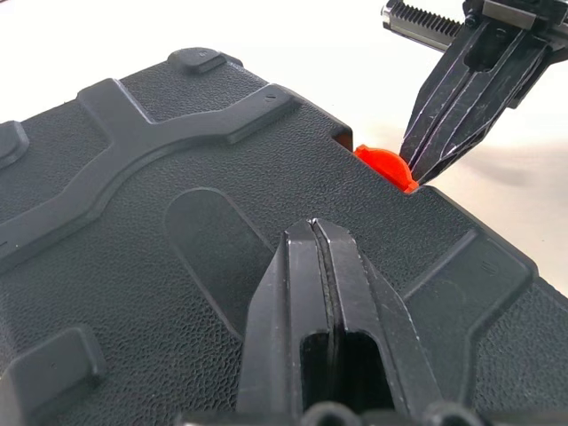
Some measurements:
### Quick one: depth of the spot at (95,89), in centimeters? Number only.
17.0

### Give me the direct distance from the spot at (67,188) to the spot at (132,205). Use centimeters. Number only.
2.9

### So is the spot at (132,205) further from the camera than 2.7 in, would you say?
Yes

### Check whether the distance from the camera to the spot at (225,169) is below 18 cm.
Yes

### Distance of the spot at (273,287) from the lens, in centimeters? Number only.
6.7

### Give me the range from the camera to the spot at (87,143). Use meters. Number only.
0.148

